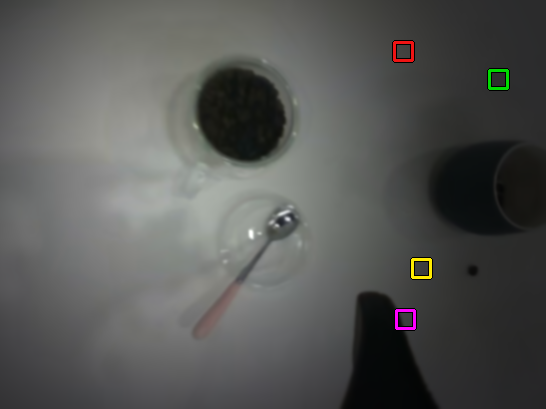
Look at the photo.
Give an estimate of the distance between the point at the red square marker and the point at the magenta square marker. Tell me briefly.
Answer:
Best guess: 27.7 cm.
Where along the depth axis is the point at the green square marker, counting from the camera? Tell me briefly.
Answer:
It's about 57.6 cm away.
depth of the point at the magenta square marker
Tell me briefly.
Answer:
Around 54.1 cm.
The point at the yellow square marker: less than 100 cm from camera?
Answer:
Yep
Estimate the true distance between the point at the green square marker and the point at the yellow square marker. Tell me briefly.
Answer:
Around 22.6 cm, point to point.
